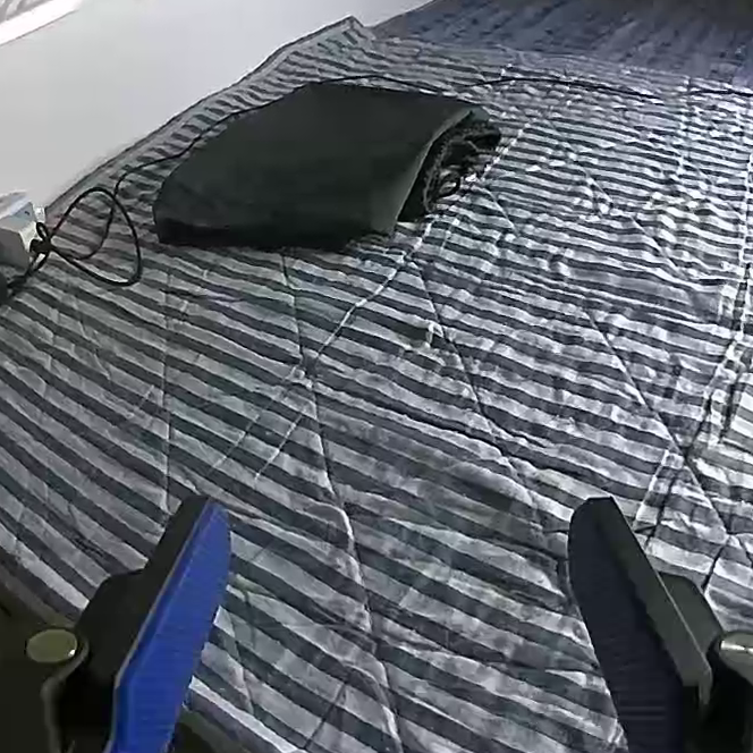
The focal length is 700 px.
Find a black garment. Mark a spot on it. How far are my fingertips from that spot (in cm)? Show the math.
Where the fingertips would meet: pixel (402, 526), depth: about 12.9 cm
Black garment: pixel (320, 169), depth: about 63.0 cm
Ahead = object depth - fingertip depth = 63.0 - 12.9 = 50.1 cm
Right of the fingertips: about -7.1 cm
Down from the fingertips: about -18.7 cm
Total distance = sqrt(ahead^2 + right^2 + down^2) = sqrt(50.1^2 + (-7.1)^2 + (-18.7)^2) = 53.9 cm
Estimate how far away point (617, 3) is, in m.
1.14
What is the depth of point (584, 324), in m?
0.48
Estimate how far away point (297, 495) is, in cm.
39.3
